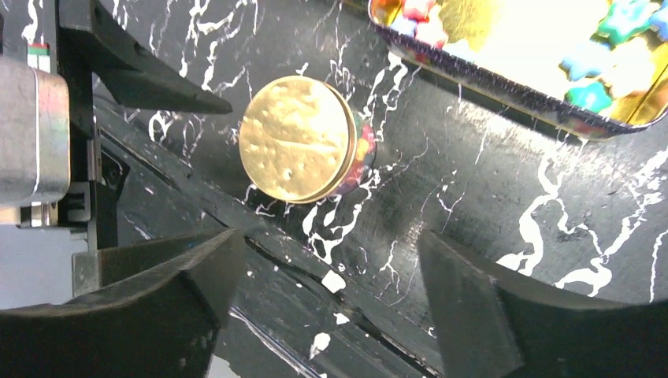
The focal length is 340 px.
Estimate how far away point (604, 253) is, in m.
0.219
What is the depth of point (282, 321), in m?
0.314
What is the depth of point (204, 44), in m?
0.330
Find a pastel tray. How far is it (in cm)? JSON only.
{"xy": [546, 37], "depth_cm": 22.3}
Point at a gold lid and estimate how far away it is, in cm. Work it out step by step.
Pixel: (295, 133)
Edge pixels: (285, 201), (307, 78)
Size in pixels = √((307 - 285)² + (201 - 78)²) = 125 px
Actual size ≈ 8.1 cm
Distance = focal length · actual size / size in pixels = 340 · 8.1 / 125 = 22.0 cm
